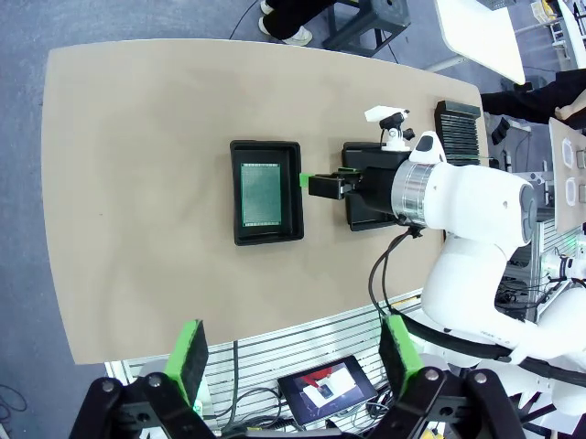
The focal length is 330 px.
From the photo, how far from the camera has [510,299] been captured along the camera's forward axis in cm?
183.8

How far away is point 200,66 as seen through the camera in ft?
1.842

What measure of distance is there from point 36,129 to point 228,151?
113.6 centimetres

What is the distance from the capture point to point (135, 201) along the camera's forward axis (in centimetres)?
53.2

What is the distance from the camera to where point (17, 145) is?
3.423 ft

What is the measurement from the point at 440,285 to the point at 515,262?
6.293 ft

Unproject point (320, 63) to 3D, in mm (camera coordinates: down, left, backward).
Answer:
(-354, -62, -668)

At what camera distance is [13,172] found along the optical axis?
1.045m

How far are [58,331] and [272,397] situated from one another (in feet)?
3.472

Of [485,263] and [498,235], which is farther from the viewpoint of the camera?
[485,263]

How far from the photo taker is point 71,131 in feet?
1.547

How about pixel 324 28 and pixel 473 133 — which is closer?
pixel 473 133

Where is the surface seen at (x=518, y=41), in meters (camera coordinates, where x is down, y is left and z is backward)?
(-2.064, -2.556, -2.675)

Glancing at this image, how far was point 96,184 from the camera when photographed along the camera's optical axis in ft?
1.640

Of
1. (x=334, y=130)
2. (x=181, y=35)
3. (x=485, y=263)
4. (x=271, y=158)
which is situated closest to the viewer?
(x=485, y=263)

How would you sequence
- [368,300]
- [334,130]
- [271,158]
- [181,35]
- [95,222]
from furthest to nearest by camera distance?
[181,35]
[368,300]
[334,130]
[271,158]
[95,222]

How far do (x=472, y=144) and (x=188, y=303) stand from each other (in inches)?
34.81

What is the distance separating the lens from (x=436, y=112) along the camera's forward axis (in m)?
0.817

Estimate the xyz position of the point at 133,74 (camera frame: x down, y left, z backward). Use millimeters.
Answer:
(-272, 291, -509)

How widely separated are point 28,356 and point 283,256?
1410 mm

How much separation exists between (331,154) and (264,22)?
45.42 inches

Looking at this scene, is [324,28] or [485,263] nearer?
[485,263]

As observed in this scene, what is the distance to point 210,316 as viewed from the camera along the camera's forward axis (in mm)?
602
